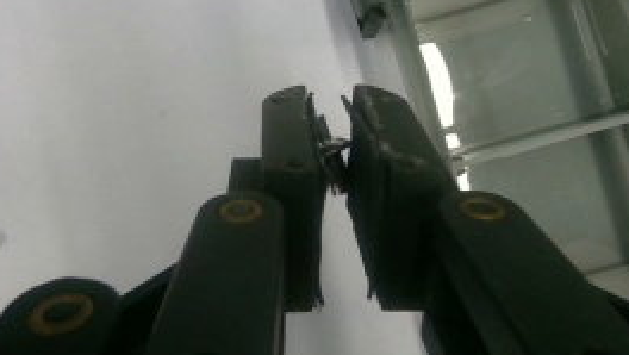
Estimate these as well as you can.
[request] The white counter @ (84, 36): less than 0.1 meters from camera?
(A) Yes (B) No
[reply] (B)
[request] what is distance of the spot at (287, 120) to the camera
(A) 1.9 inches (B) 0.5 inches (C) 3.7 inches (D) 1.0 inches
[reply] (C)
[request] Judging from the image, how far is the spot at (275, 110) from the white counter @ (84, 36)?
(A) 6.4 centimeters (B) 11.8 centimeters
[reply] (B)
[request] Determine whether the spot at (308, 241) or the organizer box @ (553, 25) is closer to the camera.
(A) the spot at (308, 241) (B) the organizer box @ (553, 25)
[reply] (A)
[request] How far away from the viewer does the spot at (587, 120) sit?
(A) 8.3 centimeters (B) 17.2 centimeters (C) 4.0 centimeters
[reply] (B)
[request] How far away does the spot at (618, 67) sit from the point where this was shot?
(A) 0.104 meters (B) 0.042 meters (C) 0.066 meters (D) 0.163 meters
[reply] (D)
